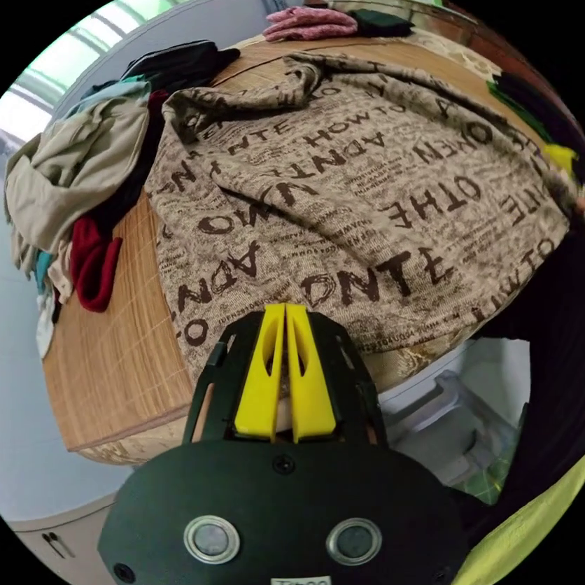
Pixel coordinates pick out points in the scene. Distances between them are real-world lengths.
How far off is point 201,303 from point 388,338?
0.209 meters

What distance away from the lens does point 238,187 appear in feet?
0.762

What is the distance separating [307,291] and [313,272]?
0.021 meters

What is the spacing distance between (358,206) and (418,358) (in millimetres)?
186

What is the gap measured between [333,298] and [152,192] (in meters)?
0.345

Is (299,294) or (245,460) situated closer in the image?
(245,460)

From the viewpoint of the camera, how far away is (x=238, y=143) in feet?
0.979

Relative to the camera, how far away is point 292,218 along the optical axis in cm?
22.6

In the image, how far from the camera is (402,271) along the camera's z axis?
0.167 meters

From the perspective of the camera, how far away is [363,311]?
0.182m

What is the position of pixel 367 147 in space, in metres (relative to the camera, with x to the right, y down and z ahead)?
(0.112, -0.216, 0.237)

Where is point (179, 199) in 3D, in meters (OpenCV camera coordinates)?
(-0.175, -0.151, 0.262)

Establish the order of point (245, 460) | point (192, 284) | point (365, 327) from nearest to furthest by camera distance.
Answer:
point (245, 460) → point (365, 327) → point (192, 284)

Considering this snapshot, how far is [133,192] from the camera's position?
0.342 meters

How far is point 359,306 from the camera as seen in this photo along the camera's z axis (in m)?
0.185

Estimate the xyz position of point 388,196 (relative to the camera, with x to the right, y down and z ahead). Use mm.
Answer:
(118, -119, 213)

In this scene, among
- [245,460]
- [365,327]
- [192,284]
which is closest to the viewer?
[245,460]

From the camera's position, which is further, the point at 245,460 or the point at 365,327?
the point at 365,327

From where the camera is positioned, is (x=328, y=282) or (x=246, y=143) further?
(x=246, y=143)

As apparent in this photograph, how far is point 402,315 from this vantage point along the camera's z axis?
0.577ft

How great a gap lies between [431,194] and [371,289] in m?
0.156

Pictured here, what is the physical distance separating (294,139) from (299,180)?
0.117 meters

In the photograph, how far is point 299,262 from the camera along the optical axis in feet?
0.687
